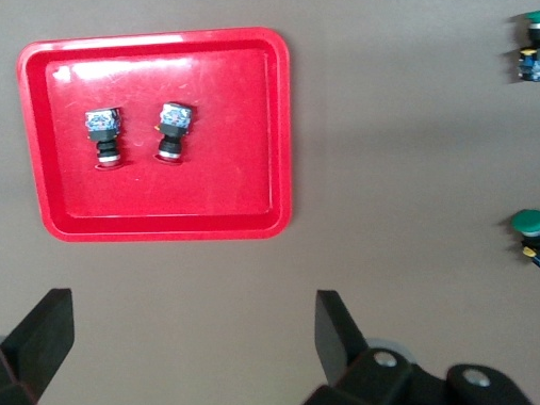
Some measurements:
Distance from the claw tips to the red tray at (228, 191) is estimated at 39.4 cm.
